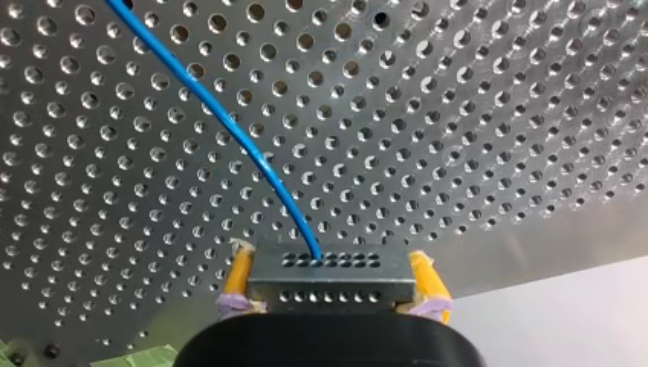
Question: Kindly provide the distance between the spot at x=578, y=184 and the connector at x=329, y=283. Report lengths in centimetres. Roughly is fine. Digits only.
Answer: 24

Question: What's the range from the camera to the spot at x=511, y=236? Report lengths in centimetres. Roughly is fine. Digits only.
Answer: 32

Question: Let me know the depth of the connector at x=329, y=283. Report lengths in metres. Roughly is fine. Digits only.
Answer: 0.13

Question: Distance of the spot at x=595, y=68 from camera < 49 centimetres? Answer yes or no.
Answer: yes

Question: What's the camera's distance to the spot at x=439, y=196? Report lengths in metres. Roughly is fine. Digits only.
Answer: 0.31

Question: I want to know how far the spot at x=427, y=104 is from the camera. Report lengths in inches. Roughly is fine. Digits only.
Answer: 10

